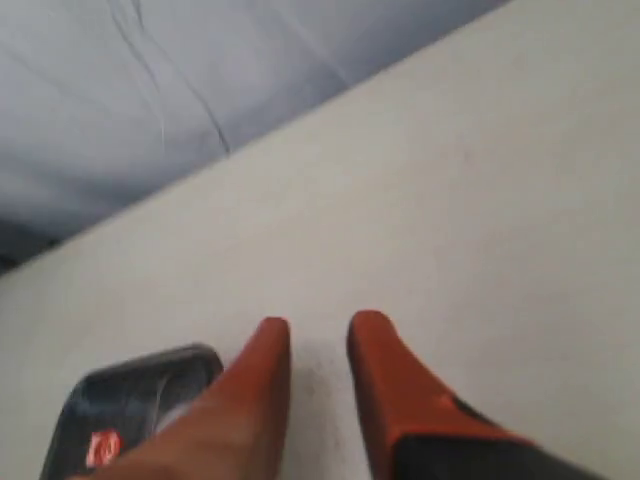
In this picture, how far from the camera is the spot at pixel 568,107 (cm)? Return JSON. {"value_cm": 43.2}
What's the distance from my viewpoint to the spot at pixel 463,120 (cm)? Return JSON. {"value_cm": 49.7}
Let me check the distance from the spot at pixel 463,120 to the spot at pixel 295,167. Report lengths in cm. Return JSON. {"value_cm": 21.8}
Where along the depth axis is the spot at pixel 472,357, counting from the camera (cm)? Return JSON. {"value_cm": 36.3}
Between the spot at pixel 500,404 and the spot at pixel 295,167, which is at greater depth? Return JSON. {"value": "spot at pixel 295,167"}
